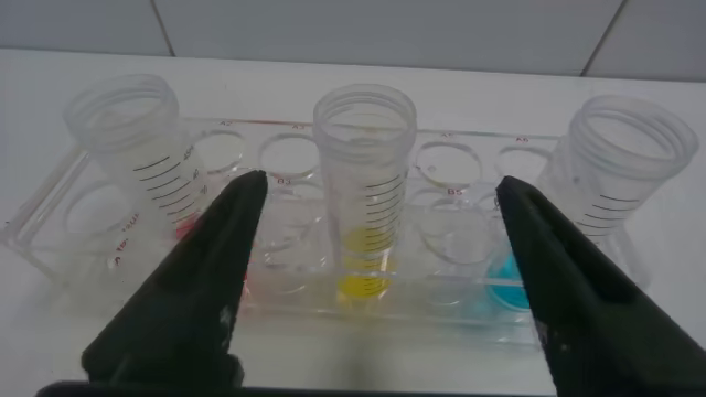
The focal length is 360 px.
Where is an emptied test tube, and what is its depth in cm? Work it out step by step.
Position in the image: (121, 116)
Edges: (110, 180), (179, 123)
Apparent size = sqrt((179 - 110)^2 + (180 - 123)^2) = 89 px
Actual size: about 2.8 cm
Depth = focal length * actual size / apparent size = 360 * 2.8 / 89 = 11.3 cm
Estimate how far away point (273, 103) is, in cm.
31.2
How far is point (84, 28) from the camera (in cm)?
34.2
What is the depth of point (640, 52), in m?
0.318
